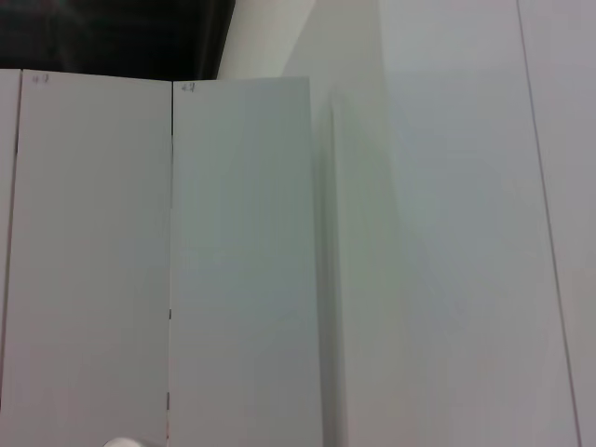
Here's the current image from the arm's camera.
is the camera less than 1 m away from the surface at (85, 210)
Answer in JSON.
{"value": false}
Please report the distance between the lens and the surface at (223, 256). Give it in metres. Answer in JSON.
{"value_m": 1.28}
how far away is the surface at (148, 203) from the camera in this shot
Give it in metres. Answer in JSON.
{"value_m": 1.32}
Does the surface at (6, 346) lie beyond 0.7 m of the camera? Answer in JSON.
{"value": true}
